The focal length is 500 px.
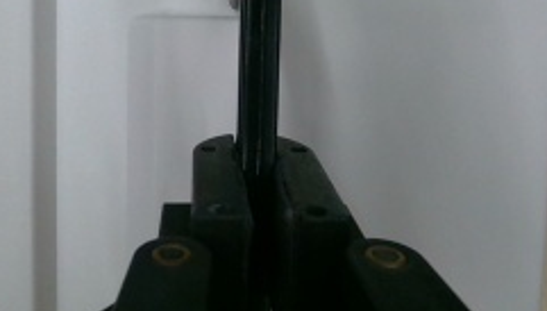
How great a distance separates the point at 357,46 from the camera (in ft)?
0.491

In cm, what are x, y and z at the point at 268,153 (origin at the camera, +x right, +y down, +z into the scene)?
(-0.1, 0.0, 9.3)

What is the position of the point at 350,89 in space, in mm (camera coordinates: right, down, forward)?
(23, -20, 153)

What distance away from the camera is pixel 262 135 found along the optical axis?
9.2cm

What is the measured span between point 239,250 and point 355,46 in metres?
0.091

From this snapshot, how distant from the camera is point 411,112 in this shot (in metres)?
0.158

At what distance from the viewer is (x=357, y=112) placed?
15.5cm

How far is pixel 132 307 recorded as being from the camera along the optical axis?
6.0cm

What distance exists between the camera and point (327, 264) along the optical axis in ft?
0.256

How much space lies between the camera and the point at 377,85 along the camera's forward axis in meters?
0.154

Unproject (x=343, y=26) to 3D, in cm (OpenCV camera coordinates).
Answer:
(2.0, -3.8, 14.7)

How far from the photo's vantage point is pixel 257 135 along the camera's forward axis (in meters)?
0.091

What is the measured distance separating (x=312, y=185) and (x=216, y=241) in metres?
0.021

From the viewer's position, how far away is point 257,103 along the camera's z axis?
9.0cm
